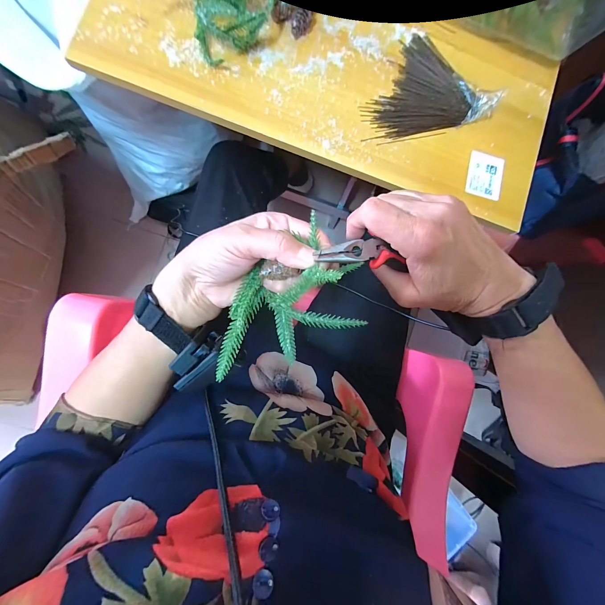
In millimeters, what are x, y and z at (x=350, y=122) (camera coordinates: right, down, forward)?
(62, -229, 344)

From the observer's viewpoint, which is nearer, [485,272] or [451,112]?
[485,272]

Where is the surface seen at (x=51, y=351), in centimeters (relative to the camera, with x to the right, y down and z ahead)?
(-26.8, 5.2, 28.9)

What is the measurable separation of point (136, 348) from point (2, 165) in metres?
0.350

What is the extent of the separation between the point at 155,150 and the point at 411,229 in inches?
26.00

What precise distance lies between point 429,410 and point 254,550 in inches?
10.46

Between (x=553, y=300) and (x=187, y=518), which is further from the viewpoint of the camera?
(x=553, y=300)

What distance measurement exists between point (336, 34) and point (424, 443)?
0.535 m

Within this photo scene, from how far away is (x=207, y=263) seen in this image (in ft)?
0.638

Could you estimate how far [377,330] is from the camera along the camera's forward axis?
0.413 meters

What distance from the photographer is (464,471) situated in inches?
16.13

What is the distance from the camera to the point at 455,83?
0.351 meters

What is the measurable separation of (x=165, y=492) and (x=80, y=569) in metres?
0.058

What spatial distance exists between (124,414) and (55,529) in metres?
0.083

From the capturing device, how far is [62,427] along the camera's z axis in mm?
229

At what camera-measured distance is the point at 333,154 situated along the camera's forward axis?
341mm

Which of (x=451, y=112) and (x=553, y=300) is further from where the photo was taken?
(x=451, y=112)

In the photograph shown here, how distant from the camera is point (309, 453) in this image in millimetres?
230

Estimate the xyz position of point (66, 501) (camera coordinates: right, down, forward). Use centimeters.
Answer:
(-16.2, 13.7, 18.5)

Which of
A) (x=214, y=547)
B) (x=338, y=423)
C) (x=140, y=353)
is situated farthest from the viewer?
(x=338, y=423)

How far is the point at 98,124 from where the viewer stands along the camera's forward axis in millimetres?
596

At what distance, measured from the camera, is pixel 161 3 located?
32.1 cm

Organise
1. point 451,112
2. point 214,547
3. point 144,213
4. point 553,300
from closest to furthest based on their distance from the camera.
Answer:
point 214,547
point 553,300
point 451,112
point 144,213
